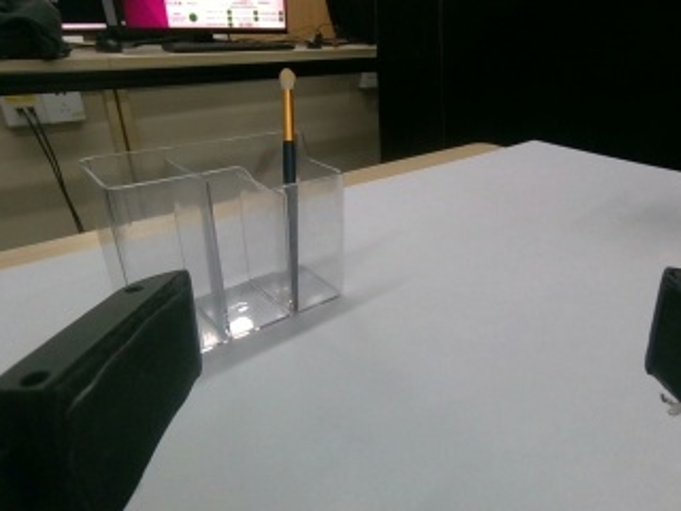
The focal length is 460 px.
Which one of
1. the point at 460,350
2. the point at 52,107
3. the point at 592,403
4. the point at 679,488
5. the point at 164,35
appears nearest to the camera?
the point at 679,488

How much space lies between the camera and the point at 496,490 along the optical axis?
180 millimetres

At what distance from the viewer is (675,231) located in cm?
40.1

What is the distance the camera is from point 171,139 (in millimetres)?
1503

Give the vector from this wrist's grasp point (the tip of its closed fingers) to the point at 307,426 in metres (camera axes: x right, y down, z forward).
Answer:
(-0.034, 0.071, 0.102)

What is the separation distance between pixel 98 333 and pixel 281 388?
0.592 feet

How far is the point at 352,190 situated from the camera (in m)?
0.511

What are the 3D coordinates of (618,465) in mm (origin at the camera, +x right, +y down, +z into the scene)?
(119, 90, 188)

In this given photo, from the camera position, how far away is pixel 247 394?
23.4cm

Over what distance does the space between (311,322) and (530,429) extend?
139mm

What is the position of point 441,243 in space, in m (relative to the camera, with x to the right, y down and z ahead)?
(0.086, -0.010, 0.385)

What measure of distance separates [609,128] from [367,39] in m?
1.320

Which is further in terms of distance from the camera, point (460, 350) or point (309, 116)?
point (309, 116)

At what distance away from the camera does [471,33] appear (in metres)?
1.433

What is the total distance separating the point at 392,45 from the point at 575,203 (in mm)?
1140

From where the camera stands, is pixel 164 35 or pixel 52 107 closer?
pixel 52 107

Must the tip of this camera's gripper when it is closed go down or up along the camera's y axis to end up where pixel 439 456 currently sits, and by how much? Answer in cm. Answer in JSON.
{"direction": "down", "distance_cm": 8.0}

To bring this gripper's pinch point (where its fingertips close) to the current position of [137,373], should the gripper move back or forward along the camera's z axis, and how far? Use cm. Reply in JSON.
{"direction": "back", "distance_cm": 4.3}

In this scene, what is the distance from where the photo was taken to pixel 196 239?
0.770 feet

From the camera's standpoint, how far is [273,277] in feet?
0.889

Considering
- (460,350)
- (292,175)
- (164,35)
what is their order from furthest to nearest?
(164,35)
(292,175)
(460,350)

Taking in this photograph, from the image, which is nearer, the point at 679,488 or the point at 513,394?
the point at 679,488

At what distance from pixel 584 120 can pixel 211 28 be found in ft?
4.411

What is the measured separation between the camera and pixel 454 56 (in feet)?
4.983

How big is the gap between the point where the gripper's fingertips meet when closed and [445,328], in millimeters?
176

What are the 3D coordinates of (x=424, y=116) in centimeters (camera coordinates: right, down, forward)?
(29.4, -48.5, 158.4)

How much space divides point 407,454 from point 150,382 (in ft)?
0.504
